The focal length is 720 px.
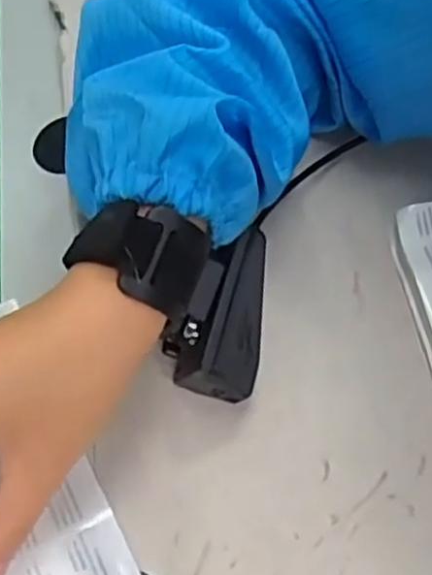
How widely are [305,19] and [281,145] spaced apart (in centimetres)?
5.9

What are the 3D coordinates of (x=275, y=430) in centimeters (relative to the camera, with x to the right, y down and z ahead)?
(2.3, 5.6, 30.3)

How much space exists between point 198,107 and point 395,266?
0.425 ft

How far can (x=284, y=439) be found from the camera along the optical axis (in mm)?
302

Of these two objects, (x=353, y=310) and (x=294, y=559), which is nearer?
(x=294, y=559)

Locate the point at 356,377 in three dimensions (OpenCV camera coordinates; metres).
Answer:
(0.057, 0.036, 0.310)

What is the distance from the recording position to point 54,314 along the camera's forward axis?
246 mm

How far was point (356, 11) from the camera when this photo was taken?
28.0 cm

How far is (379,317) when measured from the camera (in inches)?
12.71

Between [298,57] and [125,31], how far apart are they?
81 millimetres

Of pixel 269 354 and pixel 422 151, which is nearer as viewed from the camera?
pixel 269 354

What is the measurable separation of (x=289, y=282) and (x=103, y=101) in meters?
0.115

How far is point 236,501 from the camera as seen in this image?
0.293m

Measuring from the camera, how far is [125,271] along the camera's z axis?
25.2cm

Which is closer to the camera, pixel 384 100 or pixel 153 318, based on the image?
pixel 153 318

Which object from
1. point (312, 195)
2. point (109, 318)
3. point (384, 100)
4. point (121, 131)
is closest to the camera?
point (109, 318)

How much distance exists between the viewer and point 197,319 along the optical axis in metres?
0.288

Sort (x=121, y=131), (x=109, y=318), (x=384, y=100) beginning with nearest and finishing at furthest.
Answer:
(x=109, y=318) < (x=121, y=131) < (x=384, y=100)

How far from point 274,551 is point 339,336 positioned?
0.088m

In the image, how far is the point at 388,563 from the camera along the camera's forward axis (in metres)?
0.281

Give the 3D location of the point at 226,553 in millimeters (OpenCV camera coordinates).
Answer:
(3, 97, 286)

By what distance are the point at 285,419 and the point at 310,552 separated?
0.157ft

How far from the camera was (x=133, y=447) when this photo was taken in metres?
0.302
